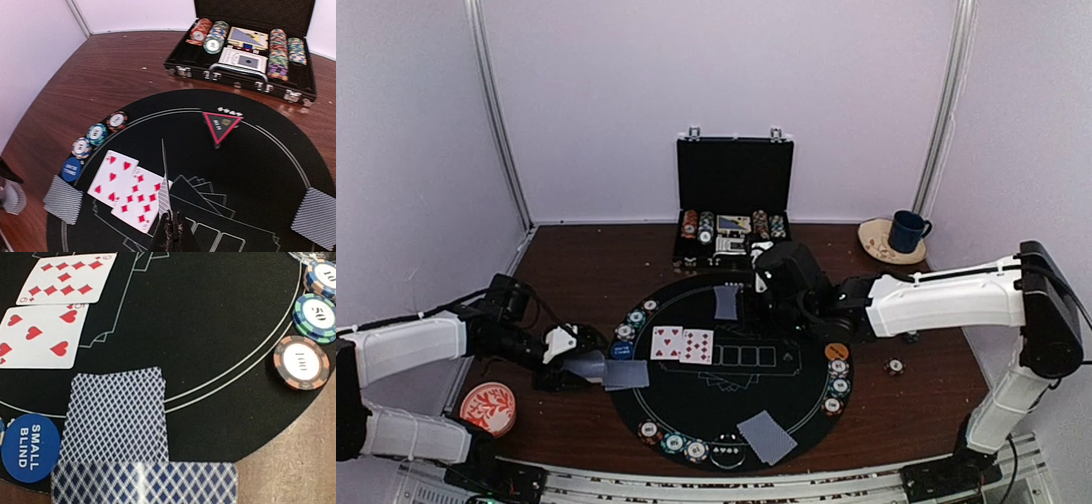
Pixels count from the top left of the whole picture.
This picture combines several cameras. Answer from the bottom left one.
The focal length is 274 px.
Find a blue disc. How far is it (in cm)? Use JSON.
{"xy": [31, 446], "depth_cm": 17.1}
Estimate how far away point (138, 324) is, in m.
0.195
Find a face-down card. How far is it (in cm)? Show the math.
Location: (116, 414)
Endpoints: (66, 418), (165, 414)
Size in pixels = √((165 − 66)² + (418 − 414)²) = 99 px
Physical size ≈ 6.4 cm
Distance from the camera = focal length × physical size / size in pixels = 274 × 6.4 / 99 = 17.7 cm
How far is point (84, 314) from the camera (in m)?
0.207
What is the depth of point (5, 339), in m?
0.212
